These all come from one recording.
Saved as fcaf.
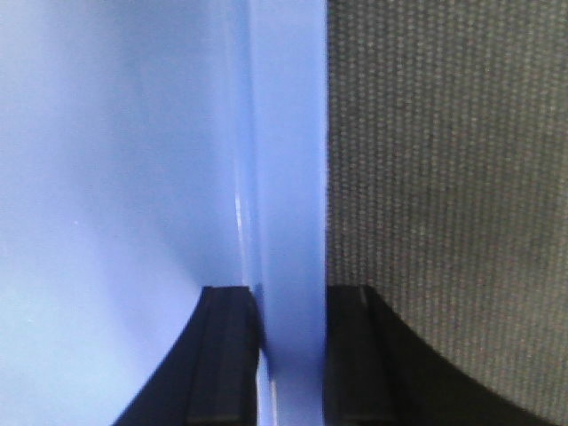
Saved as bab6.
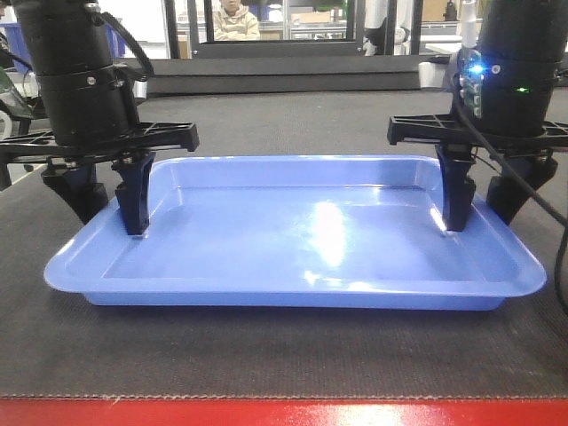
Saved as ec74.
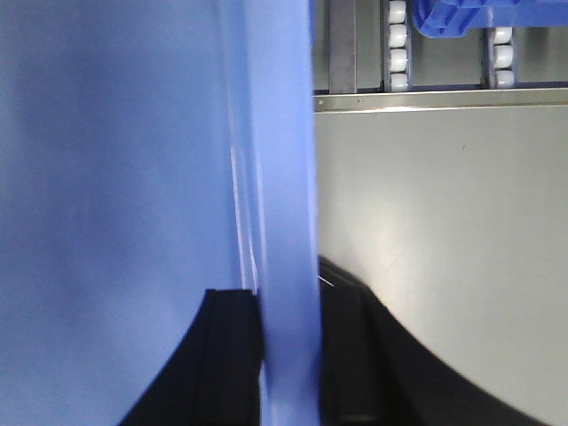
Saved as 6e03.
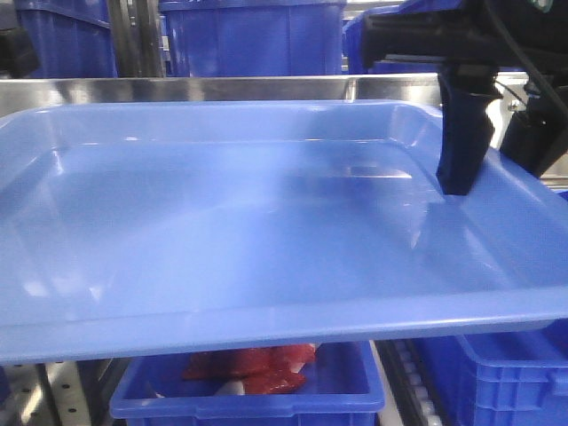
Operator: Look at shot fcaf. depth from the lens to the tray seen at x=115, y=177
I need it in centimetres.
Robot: 12.1 cm
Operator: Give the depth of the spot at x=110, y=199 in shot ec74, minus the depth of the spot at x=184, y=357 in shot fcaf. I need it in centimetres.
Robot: 12.7 cm
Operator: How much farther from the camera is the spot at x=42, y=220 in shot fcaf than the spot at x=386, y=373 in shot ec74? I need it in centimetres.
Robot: 4.4 cm
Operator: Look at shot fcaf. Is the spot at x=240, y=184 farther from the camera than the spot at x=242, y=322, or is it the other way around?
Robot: the spot at x=240, y=184
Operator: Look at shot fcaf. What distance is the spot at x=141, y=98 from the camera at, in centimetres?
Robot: 11.6 cm
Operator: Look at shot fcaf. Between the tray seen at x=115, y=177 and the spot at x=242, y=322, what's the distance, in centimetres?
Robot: 5.8 cm
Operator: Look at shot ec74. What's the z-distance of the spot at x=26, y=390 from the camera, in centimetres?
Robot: 20.2 cm
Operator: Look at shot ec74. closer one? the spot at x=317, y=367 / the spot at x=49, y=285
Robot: the spot at x=317, y=367
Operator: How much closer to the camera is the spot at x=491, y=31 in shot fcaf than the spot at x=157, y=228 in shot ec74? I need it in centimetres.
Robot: 10.1 cm
